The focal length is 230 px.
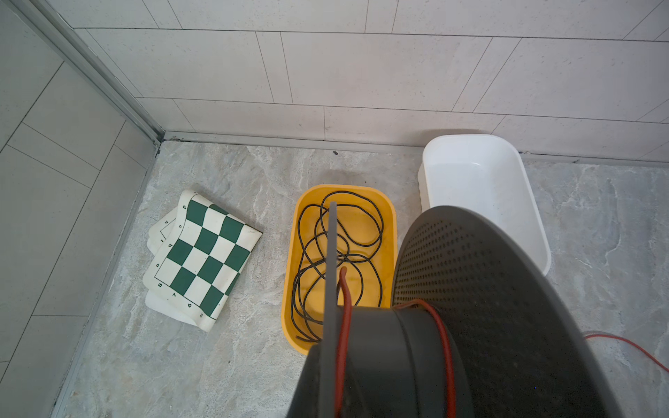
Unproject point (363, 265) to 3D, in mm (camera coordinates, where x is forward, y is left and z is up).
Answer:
(405, -69, -70)

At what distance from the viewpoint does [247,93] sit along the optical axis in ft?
1.446

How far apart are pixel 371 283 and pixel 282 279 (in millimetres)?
154

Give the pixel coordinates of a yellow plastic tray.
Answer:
(344, 188)

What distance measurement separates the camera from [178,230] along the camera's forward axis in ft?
1.441

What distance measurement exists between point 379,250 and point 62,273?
0.551 metres

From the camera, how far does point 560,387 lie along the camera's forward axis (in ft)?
0.201

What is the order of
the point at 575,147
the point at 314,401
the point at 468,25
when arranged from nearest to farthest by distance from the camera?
the point at 314,401, the point at 468,25, the point at 575,147

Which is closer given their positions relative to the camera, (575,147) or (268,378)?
(268,378)

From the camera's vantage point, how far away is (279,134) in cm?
52.9

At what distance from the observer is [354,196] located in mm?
412

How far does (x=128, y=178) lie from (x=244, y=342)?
0.421 meters

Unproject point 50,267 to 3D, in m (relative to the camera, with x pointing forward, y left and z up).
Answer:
(0.386, 0.452, -0.068)

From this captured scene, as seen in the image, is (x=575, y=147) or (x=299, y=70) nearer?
(x=299, y=70)

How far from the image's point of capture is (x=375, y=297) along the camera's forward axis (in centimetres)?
38.7

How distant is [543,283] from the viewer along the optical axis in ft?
0.229

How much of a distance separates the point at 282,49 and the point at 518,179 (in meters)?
0.435

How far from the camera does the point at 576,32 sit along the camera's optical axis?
303mm

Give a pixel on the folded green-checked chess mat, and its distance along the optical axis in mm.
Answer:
[202,260], 416 mm
